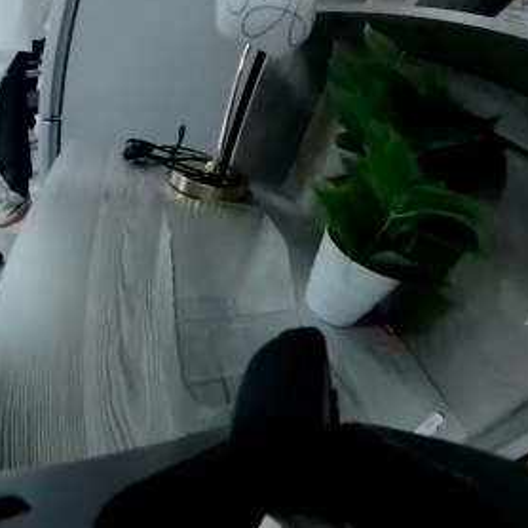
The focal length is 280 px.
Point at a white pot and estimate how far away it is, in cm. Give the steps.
Position in the image: (340, 293)
Edge pixels: (313, 268), (371, 308)
Span in pixels = √((371 - 313)² + (308 - 268)²) = 70 px
Actual span ≈ 8.2 cm
Distance = focal length × actual span / span in pixels = 280 × 8.2 / 70 = 32.8 cm
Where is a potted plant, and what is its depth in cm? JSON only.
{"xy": [396, 225], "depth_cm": 26.9}
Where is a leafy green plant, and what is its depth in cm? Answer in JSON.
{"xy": [375, 86], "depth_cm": 26.8}
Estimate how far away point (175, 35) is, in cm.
55.7
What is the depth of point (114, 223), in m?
0.325
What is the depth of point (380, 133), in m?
0.220
